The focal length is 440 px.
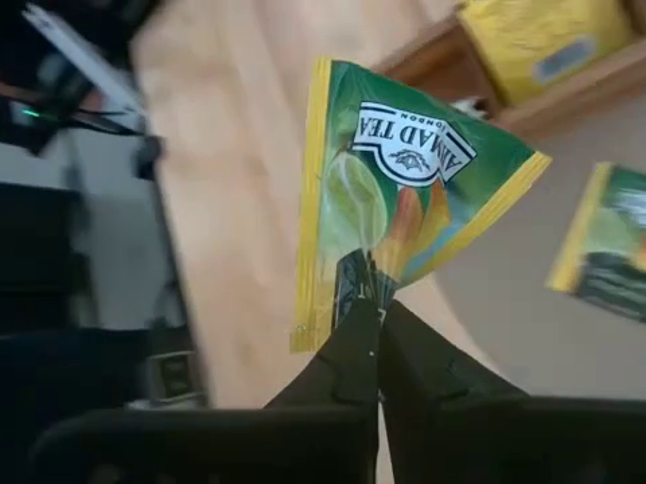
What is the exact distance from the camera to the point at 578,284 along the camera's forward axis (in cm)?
24.1

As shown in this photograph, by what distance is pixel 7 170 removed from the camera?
9.878ft

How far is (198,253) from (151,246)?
1.621m

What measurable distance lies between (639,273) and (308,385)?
0.760 feet

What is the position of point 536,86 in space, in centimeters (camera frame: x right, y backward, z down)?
(12.0, -24.1, -8.7)

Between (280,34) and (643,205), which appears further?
(280,34)

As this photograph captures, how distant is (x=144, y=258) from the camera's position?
1.976 m

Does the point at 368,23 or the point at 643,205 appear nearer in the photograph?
the point at 643,205

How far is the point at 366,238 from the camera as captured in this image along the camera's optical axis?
10.3 cm

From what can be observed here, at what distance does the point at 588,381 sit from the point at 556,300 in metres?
0.047

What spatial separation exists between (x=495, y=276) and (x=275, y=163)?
218mm

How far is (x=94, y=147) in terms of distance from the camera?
235.3cm

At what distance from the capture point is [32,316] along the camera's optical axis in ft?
6.839

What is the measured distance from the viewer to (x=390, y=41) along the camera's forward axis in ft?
1.085

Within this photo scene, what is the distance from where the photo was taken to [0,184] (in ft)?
6.955

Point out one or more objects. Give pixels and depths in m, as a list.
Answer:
- yellow sachet [553, 49]: 0.231 m
- yellow-green tea sachet [393, 188]: 0.100 m

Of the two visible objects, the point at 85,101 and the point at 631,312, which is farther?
the point at 85,101

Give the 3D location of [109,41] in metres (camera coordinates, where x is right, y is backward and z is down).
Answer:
(-0.266, -0.550, -0.252)
